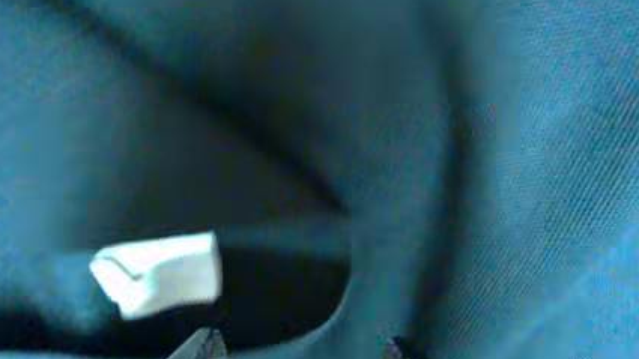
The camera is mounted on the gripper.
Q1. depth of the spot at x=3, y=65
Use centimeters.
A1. 11.1 cm

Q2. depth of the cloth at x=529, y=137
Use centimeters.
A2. 10.8 cm

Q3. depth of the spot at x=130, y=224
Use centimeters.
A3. 12.5 cm

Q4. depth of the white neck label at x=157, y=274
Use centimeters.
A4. 12.8 cm

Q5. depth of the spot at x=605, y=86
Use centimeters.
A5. 10.3 cm

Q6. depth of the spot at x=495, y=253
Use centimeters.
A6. 11.9 cm

